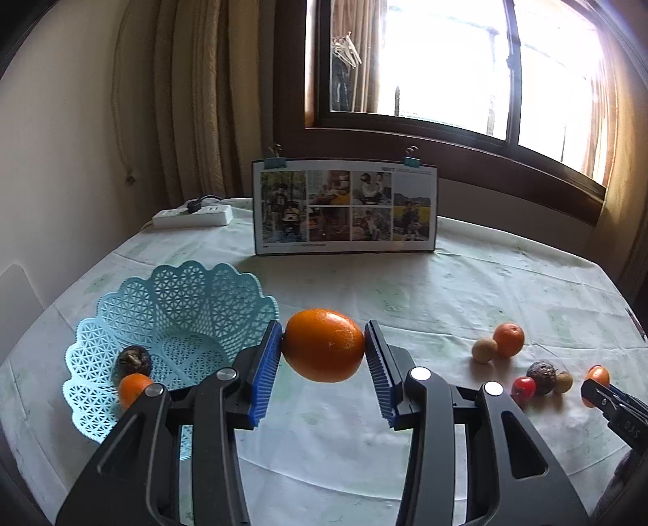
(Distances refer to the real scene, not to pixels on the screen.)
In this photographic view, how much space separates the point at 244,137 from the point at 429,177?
0.572m

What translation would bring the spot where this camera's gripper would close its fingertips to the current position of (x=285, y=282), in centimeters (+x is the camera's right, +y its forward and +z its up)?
(-4.6, 18.6, 1.3)

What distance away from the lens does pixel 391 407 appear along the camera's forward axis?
66 mm

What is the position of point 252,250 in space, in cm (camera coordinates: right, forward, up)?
(-11.0, 38.4, 2.3)

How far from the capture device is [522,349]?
20.7 centimetres

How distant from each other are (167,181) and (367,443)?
89.9cm

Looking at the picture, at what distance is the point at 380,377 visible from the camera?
0.272 feet

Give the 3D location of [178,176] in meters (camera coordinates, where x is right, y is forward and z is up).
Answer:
(-0.492, 0.716, 0.305)

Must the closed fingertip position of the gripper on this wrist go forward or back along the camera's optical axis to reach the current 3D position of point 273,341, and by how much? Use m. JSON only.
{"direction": "back", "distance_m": 0.027}

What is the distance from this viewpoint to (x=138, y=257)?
1.179 feet

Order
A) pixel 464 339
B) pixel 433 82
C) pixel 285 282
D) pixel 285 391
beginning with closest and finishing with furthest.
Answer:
1. pixel 285 391
2. pixel 464 339
3. pixel 285 282
4. pixel 433 82

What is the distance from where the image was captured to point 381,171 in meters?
0.348

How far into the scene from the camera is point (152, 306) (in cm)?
22.9

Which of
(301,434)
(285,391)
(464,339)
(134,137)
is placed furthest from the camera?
(134,137)

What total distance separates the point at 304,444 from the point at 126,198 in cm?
84.8

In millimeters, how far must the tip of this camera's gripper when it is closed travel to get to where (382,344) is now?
43

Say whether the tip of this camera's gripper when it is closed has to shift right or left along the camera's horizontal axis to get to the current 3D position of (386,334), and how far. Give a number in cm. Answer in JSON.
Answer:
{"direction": "right", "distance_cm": 6.8}

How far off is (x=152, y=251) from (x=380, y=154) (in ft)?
2.156

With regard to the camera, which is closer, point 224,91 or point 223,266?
point 223,266

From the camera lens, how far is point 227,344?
8.72 inches

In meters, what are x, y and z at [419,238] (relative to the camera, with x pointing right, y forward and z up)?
(0.158, 0.380, 0.043)

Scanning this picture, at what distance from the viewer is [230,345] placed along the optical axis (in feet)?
0.723

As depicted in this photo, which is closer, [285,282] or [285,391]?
[285,391]

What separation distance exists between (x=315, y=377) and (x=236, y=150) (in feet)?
2.495

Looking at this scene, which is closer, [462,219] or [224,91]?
[224,91]

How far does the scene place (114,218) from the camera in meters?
0.574

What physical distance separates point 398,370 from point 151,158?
3.060 ft
